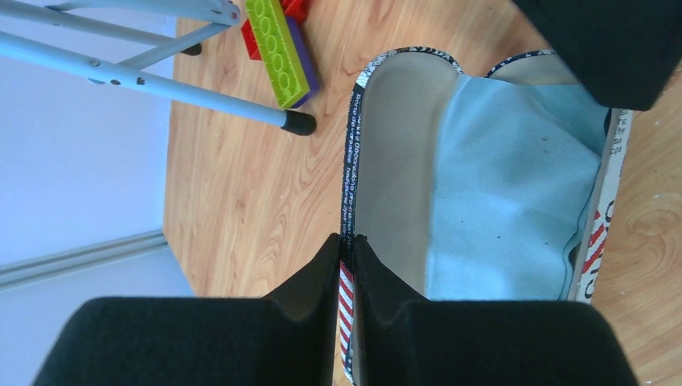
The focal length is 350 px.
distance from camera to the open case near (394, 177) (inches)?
6.0in.
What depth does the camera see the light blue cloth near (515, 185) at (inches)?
5.6in.
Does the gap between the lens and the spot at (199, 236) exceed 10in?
Yes.
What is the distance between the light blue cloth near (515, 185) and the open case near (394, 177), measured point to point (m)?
0.049m.
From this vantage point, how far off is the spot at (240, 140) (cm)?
40.5cm.
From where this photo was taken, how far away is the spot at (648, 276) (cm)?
15.4cm.
